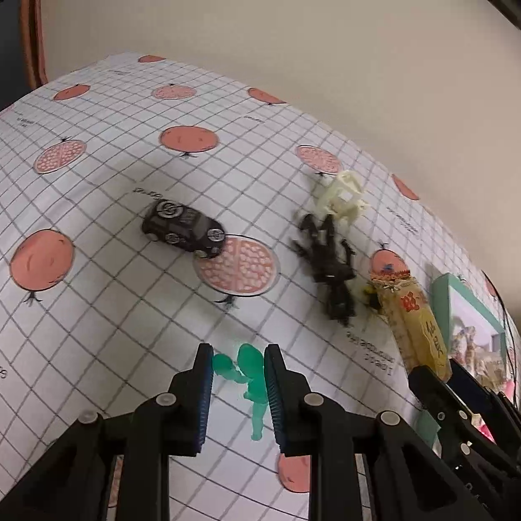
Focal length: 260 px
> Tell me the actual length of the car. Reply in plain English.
I make the car about 2.7 inches.
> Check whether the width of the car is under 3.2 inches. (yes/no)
yes
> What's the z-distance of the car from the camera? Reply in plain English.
About 7.4 inches.
